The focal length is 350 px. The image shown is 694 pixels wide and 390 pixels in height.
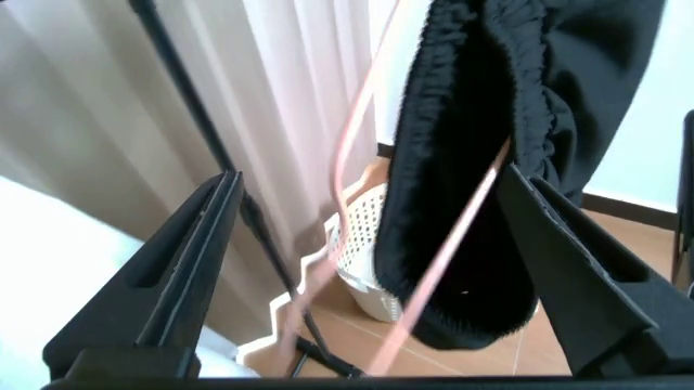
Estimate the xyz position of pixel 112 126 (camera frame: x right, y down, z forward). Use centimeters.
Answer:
(-37.1, -11.2, 56.0)

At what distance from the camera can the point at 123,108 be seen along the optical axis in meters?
0.565

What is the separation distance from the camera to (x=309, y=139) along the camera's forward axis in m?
1.166

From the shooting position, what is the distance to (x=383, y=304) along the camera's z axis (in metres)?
1.141

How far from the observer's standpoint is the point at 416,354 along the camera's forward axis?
1.220m

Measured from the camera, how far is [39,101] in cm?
46.6

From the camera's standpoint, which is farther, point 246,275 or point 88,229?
point 246,275

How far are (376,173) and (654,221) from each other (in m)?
1.150

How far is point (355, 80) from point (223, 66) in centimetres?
67.9

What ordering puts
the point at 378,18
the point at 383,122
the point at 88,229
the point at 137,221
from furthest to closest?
the point at 383,122 > the point at 378,18 > the point at 137,221 > the point at 88,229

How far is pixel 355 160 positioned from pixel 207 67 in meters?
0.948

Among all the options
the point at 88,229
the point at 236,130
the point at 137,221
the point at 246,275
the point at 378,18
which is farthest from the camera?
the point at 378,18

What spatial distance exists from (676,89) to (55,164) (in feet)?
5.030

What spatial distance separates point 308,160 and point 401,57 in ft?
1.931

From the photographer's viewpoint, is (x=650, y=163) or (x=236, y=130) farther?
(x=650, y=163)

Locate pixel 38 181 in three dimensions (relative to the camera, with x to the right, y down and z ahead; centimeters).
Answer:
(-43.7, -2.1, 49.8)

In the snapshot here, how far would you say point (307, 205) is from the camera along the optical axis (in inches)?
50.62

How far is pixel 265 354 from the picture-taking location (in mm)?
1228

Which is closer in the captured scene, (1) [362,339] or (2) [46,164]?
(2) [46,164]

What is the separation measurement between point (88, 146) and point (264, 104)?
17.06 inches

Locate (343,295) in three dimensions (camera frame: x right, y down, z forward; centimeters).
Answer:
(-0.5, 39.0, 138.8)

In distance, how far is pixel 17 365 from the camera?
0.322 metres

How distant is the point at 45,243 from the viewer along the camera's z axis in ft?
1.317
